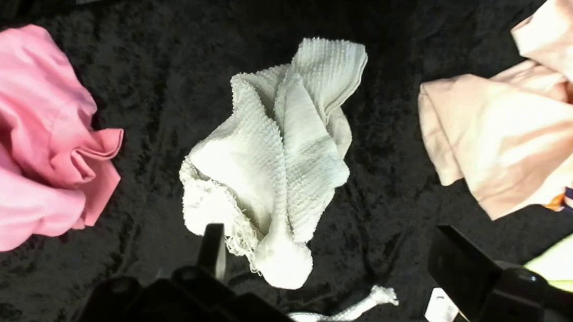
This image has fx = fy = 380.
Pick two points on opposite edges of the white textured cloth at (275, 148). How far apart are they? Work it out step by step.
Real size ≈ 12.3 cm
Edge pixels: (219, 126), (347, 177)
Apparent size = √((347 − 219)² + (177 − 126)²) = 138 px
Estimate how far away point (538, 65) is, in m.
0.35
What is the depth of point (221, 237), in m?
0.14
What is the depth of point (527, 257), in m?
0.43
